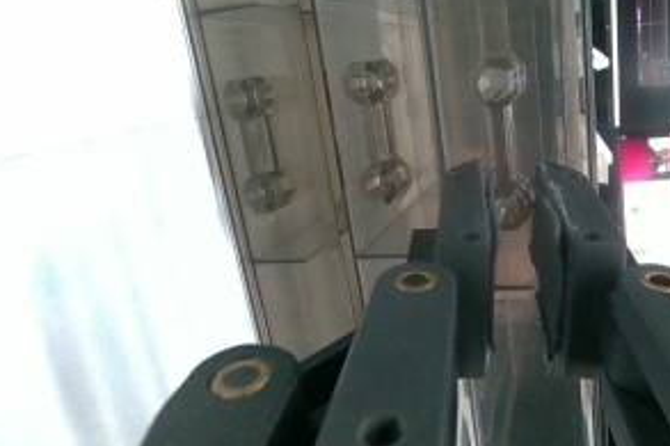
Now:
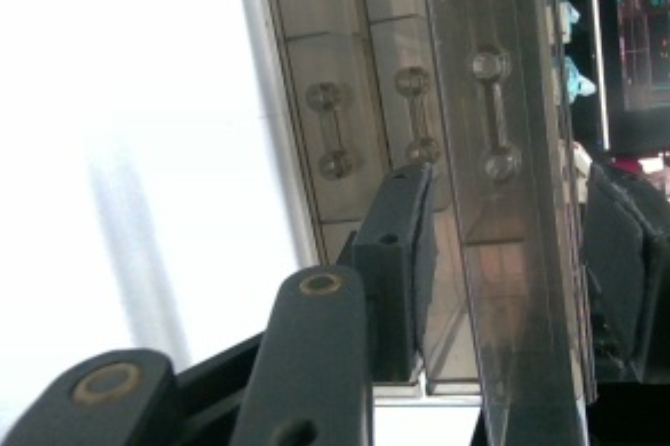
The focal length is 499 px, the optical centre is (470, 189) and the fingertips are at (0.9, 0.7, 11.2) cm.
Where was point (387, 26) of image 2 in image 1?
out of view
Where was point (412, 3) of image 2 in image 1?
out of view
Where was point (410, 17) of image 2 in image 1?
out of view
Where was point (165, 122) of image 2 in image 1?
out of view
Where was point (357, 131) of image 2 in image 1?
[297, 146]
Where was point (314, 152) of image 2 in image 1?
[240, 171]
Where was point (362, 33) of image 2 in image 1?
[303, 6]
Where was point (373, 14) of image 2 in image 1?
out of view
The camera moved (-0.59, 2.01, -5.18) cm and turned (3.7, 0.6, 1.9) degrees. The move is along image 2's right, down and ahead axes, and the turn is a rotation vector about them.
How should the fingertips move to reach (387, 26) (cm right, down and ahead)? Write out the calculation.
Same point in image 1: out of view, so can't triangulate
Depth by eye ≈ 17.7 cm
Right of the camera = (x − centre x) × depth ÷ focal length = (387 − 470) × 17.7 ÷ 499 = -2.9 cm
Down from the camera = (y − centre y) × depth ÷ focal length = (26 − 189) × 17.7 ÷ 499 = -5.8 cm
From the fingertips = (right, down, depth) − fingertips = (-2.9, -5.8, 17.7) − (0.9, 0.7, 11.2) = (-3.8, -6.5, 6.5) cm
If I closed now, would that point be between the fingertips? no
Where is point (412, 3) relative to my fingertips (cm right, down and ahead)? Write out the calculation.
Same point in image 1: out of view, so can't triangulate
Depth by eye ≈ 17.4 cm
Right of the camera = (x − centre x) × depth ÷ focal length = (412 − 470) × 17.4 ÷ 499 = -2.0 cm
Down from the camera = (y − centre y) × depth ÷ focal length = (3 − 189) × 17.4 ÷ 499 = -6.5 cm
From the fingertips = (right, down, depth) − fingertips = (-2.0, -6.5, 17.4) − (0.9, 0.7, 11.2) = (-2.9, -7.2, 6.2) cm
If I closed now, would that point be between the fingertips? no
